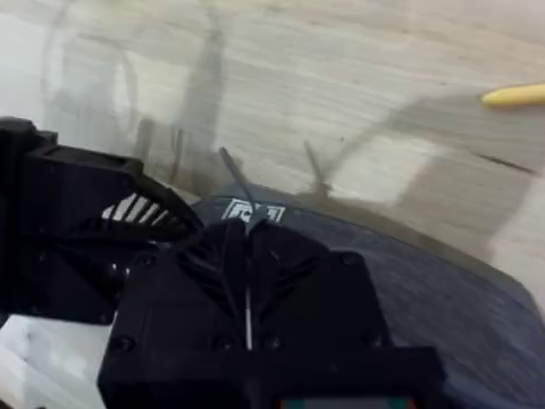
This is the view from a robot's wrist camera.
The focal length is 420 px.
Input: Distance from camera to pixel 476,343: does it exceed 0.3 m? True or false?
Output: false
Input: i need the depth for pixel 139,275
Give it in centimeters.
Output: 13.4
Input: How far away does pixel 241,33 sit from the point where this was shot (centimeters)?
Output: 29.6
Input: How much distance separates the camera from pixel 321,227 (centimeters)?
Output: 25.1
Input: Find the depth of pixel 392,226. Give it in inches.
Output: 10.8
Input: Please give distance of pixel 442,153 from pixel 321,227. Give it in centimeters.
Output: 8.7
